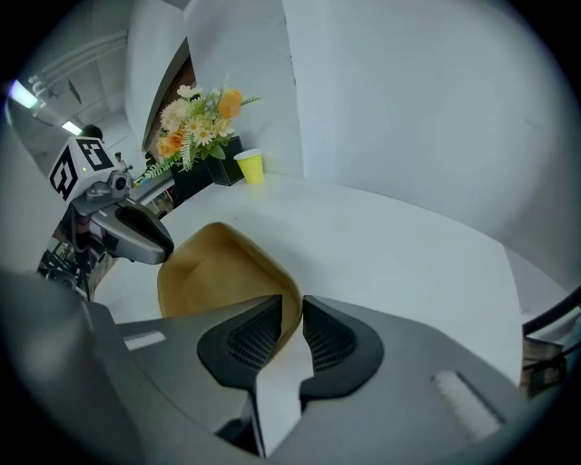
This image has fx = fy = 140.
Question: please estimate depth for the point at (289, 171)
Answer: 34.8 cm

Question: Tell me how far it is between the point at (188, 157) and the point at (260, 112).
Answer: 21.4 cm

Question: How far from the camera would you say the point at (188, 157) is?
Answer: 17.5 cm

